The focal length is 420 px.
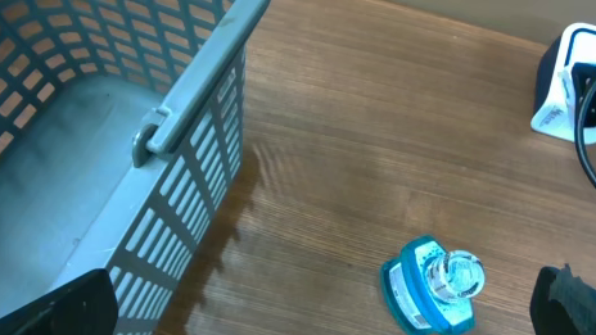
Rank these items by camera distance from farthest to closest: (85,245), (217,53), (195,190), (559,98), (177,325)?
(559,98)
(177,325)
(195,190)
(217,53)
(85,245)

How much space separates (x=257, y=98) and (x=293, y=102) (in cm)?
4.6

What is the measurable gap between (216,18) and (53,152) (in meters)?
0.269

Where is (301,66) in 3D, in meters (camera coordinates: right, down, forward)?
(0.005, -0.136, 0.552)

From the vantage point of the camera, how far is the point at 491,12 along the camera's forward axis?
567 millimetres

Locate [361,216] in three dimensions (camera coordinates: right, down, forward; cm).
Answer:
(7.2, 5.5, 47.2)

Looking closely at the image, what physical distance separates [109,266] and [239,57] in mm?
167

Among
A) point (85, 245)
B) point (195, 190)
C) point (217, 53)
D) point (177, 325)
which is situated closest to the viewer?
point (85, 245)

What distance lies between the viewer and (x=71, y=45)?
1.485 feet

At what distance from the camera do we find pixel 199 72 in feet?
0.656

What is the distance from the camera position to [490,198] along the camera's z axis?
0.479m

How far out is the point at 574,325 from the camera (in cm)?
7.8

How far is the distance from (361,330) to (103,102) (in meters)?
0.386

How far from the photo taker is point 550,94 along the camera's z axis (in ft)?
1.538

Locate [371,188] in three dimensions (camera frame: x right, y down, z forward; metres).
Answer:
(0.087, 0.024, 0.485)

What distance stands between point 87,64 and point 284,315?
353 mm

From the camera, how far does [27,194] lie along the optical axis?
45.5 cm

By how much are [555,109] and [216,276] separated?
433 mm

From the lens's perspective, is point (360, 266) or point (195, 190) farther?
point (360, 266)

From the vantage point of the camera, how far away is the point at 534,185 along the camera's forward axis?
48.5cm

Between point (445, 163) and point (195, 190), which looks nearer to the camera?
point (195, 190)

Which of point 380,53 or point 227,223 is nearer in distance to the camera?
point 227,223

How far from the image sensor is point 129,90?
0.504 metres
